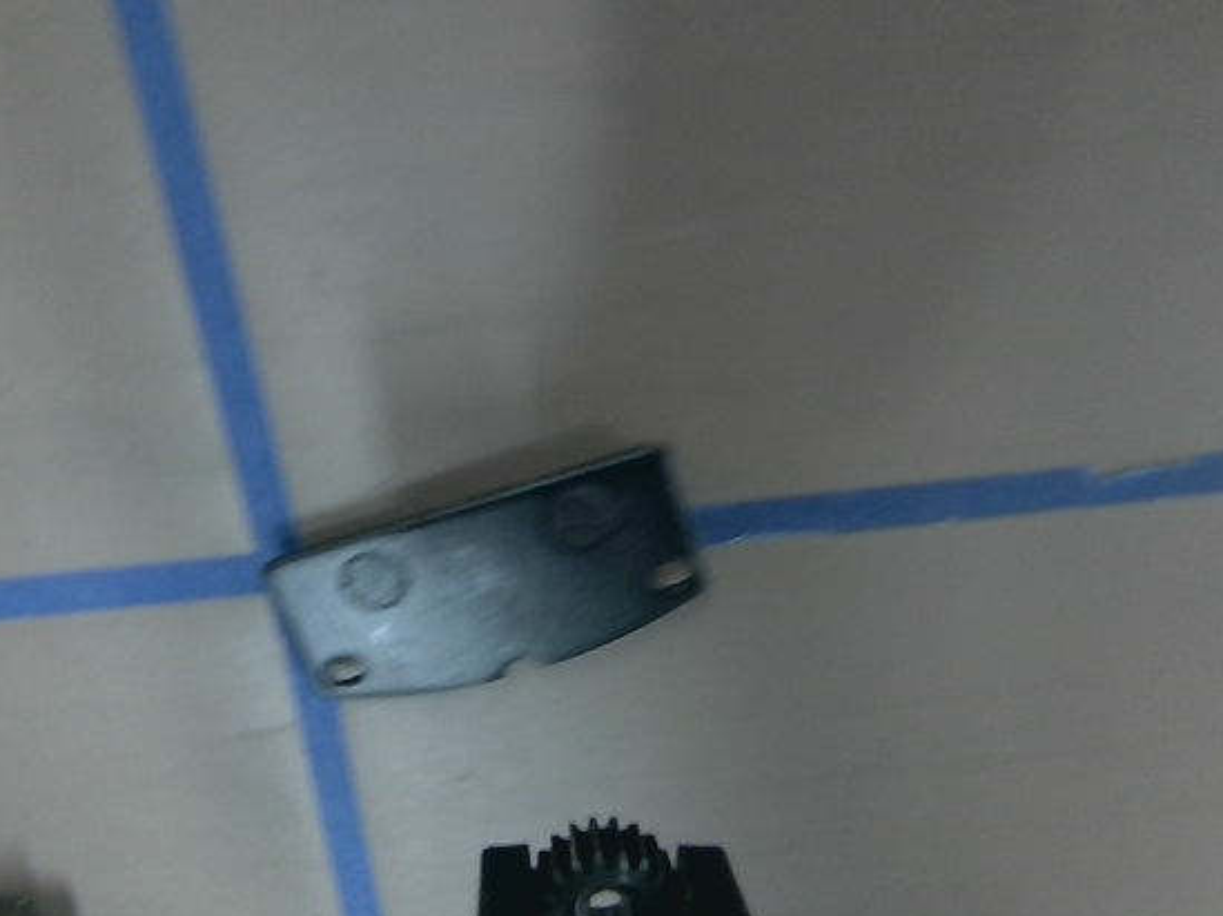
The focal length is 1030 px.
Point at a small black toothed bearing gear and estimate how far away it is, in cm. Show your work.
Pixel: (609, 881)
Edges: (542, 902), (680, 902)
Span in the image = 680 − 542 = 138 px
True span ≈ 1.9 cm
Distance from the camera = focal length × true span / span in the image = 1030 × 1.9 / 138 = 14.2 cm
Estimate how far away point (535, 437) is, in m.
0.214
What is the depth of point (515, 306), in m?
0.204
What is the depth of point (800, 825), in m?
0.252
